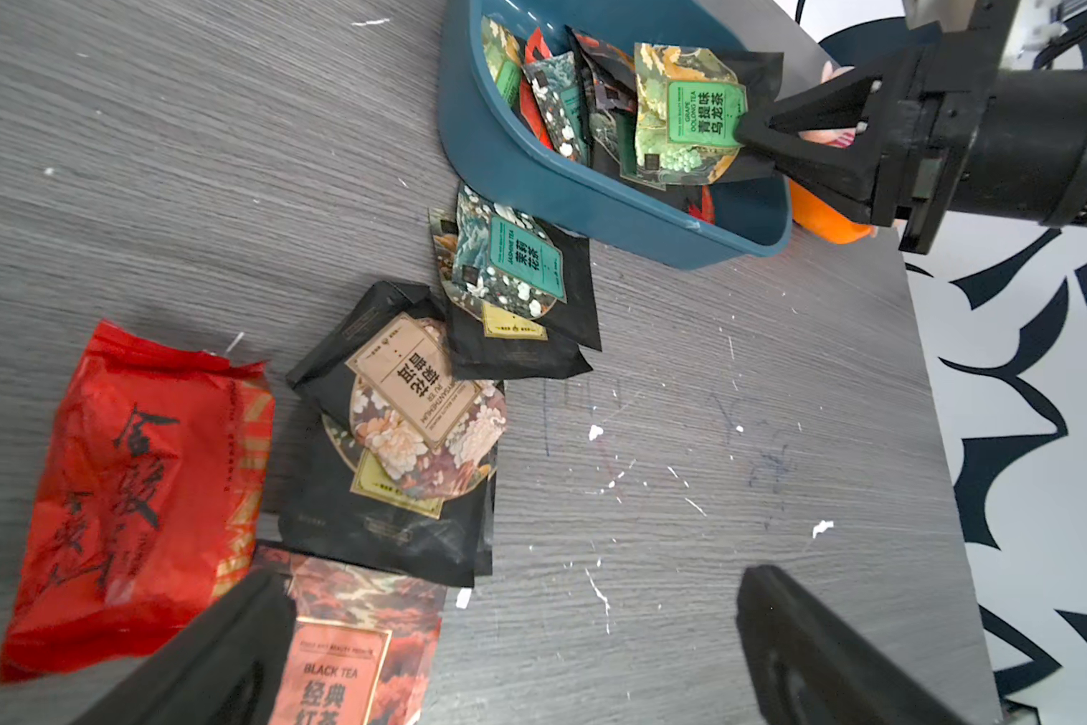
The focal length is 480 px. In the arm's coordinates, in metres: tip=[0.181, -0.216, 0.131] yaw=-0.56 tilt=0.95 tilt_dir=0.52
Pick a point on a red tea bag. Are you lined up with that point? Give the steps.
Red tea bag: at (150, 485)
Going straight down, the gripper lands at: (352, 554)
Error right in the image ~ -0.064 m
Error up in the image ~ 0.020 m
Image right, in the arm's axes = (cos(yaw), sin(yaw)) = (cos(-0.56), sin(-0.56)) = (0.847, -0.531)
Image up, in the arm's axes = (-sin(yaw), cos(yaw)) = (0.531, 0.847)
Move = error right * image right + error up * image up = -0.064 * (0.847, -0.531) + 0.020 * (0.531, 0.847) = (-0.044, 0.051) m
Goal = tip + move = (0.181, -0.216) + (-0.044, 0.051) = (0.137, -0.165) m
Length of the move = sqrt((-0.044)**2 + 0.051**2) = 0.067 m
Lined up (within 0.02 m)? 0.067 >= 0.02, so no
